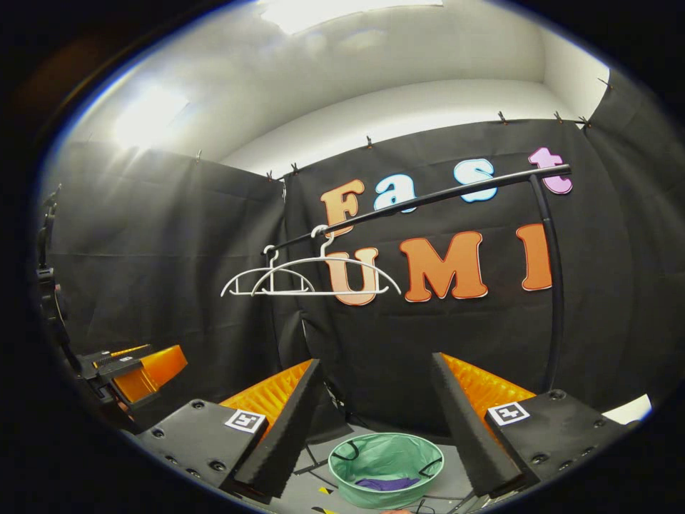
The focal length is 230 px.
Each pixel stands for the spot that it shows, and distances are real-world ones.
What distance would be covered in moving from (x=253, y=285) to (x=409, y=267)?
0.823 metres

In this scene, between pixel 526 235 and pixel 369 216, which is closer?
pixel 369 216

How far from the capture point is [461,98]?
1248mm

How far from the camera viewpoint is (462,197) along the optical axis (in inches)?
35.32

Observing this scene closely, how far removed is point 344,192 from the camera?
4.184 feet

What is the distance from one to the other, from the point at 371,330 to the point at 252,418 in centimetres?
113.1

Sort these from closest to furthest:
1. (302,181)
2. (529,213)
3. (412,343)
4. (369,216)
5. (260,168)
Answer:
(369,216)
(529,213)
(412,343)
(302,181)
(260,168)

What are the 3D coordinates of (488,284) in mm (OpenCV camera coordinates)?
(601, 128, 805)

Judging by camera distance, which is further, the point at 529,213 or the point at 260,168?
the point at 260,168

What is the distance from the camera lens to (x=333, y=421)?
1.128 m

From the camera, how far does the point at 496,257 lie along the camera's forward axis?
2.605 feet

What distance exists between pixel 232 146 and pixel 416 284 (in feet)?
9.555

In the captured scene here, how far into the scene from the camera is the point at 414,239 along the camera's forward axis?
100.9 cm

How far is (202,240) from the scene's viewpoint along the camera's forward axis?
1.030 m

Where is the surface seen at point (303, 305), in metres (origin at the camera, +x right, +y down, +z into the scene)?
(-0.254, 0.348, 1.430)

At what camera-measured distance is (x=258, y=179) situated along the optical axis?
4.610 feet

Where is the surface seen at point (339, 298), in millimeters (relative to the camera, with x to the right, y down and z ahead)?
(-20, 264, 1262)

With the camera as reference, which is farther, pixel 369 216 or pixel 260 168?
pixel 260 168

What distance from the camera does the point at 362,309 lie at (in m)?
1.168

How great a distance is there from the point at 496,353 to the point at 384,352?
565 mm

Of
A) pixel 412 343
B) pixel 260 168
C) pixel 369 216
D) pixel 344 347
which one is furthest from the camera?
pixel 260 168

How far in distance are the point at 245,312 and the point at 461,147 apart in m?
1.473

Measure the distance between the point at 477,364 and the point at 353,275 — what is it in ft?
2.626
